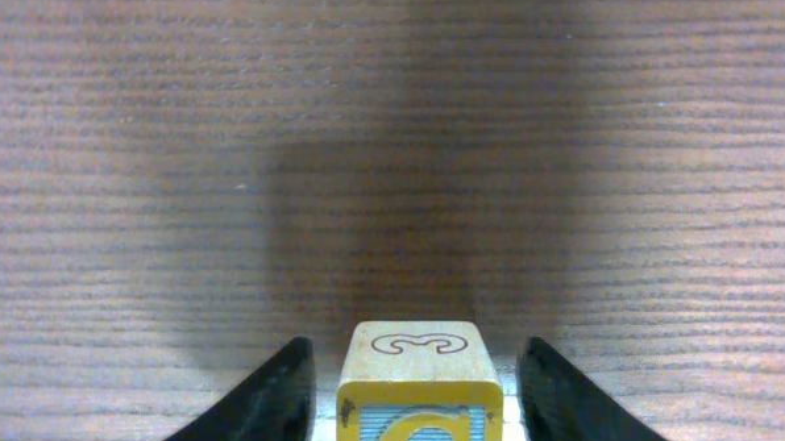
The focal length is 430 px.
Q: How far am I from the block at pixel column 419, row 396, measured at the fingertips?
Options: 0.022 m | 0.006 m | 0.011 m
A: 0.022 m
